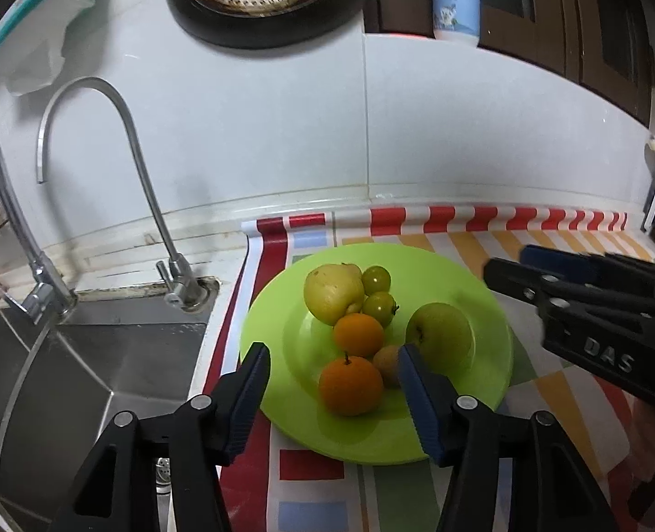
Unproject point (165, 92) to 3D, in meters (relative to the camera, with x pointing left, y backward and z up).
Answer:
(0.188, -0.239, 0.203)

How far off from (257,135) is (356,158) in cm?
11.8

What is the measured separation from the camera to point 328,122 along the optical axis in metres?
0.28

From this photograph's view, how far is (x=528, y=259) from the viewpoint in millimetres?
150

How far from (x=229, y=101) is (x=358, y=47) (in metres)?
0.15

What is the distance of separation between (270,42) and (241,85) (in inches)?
2.32

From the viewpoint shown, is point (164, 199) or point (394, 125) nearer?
point (394, 125)

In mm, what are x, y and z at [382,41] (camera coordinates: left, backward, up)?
(-56, -224, 240)

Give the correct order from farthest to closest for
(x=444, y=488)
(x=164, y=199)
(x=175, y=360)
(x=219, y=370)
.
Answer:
(x=164, y=199), (x=175, y=360), (x=219, y=370), (x=444, y=488)

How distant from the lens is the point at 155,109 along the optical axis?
0.819 ft

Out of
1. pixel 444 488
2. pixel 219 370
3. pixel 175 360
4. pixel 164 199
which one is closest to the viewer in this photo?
pixel 444 488

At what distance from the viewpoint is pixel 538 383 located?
0.17 meters

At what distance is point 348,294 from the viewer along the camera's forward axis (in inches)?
8.46

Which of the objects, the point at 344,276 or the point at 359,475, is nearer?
the point at 359,475

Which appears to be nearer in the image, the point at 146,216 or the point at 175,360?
the point at 175,360

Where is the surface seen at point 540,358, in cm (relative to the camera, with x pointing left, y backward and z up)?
(-18.6, -18.3, -7.9)

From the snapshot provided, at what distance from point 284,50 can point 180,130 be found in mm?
149

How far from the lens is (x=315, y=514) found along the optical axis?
0.383 ft

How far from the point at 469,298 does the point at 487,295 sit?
17mm

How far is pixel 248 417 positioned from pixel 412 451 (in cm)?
10.9

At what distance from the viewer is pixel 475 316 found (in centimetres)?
21.5

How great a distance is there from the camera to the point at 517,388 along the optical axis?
6.57 inches

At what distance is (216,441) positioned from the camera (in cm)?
6.3
